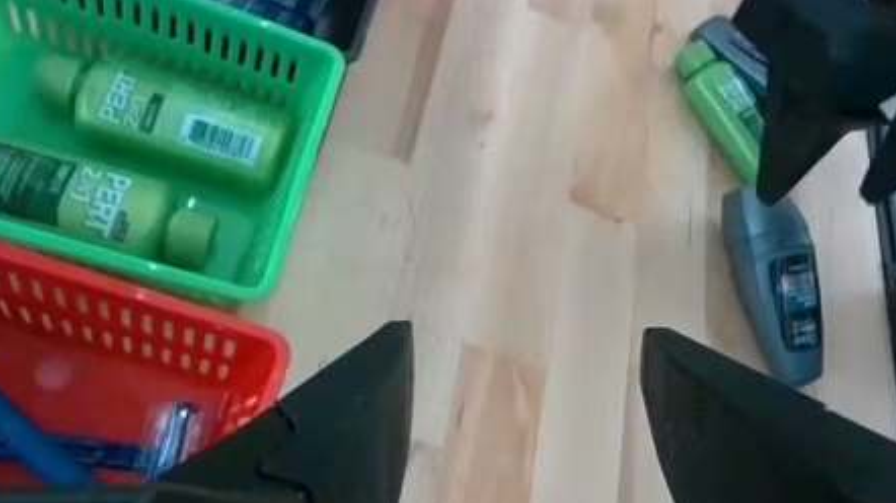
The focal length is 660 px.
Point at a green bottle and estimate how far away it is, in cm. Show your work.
Pixel: (146, 110)
Endpoints: (148, 152), (173, 73)
Apparent size = √((173 - 148)² + (152 - 73)²) = 83 px
Actual size ≈ 3.6 cm
Distance = focal length × actual size / apparent size = 660 × 3.6 / 83 = 28.6 cm
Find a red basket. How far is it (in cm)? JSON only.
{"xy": [102, 351], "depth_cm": 24.6}
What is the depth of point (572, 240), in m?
0.351
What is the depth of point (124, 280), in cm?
21.3
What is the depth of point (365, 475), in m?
0.075
